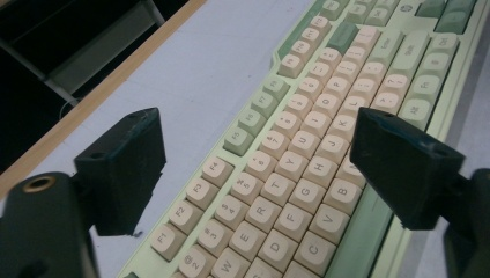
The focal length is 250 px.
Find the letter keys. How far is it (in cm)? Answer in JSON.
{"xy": [289, 168], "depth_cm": 16.7}
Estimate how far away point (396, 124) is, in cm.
8.4
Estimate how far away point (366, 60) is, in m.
0.204
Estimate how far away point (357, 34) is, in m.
0.219
